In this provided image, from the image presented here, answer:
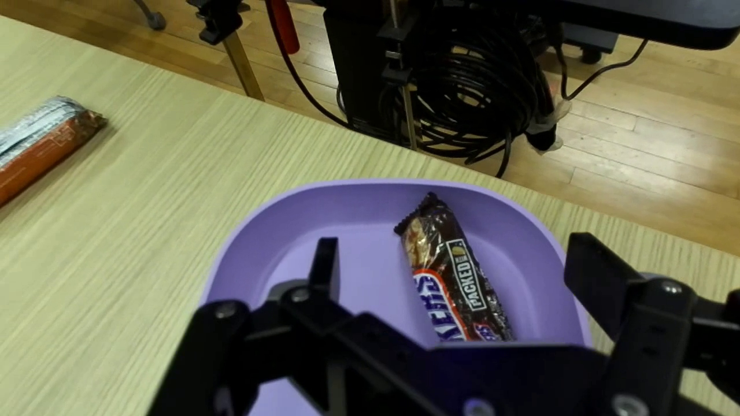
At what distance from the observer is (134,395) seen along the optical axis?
0.716 feet

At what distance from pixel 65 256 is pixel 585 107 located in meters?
1.268

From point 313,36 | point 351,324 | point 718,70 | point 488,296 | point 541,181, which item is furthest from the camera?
point 313,36

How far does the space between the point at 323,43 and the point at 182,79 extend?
128.7cm

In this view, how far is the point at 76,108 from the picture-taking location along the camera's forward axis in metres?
0.301

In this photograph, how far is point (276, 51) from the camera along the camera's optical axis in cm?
148.4

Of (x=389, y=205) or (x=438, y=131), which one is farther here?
(x=438, y=131)

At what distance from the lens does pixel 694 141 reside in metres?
1.114

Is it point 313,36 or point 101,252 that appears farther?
point 313,36

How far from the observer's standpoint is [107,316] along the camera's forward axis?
24.1cm

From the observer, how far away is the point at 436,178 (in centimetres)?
27.2

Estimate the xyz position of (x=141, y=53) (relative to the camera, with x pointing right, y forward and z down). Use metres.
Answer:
(-0.849, 1.560, -0.571)

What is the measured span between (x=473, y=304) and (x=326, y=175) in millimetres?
131

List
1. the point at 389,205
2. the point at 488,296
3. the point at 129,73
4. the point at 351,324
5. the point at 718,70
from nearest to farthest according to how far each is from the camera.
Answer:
the point at 351,324
the point at 488,296
the point at 389,205
the point at 129,73
the point at 718,70

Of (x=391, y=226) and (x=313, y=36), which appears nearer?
(x=391, y=226)

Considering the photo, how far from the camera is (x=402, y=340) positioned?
9.0cm

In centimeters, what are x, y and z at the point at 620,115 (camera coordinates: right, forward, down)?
(68.7, 117.7, -25.9)

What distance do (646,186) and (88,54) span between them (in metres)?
1.161

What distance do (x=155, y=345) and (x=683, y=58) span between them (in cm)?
155.8

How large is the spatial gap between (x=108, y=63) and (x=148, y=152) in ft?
0.366

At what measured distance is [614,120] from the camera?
116.9cm

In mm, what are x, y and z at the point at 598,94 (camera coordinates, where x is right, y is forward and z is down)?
(650, 1221, -329)

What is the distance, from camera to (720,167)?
1.069m
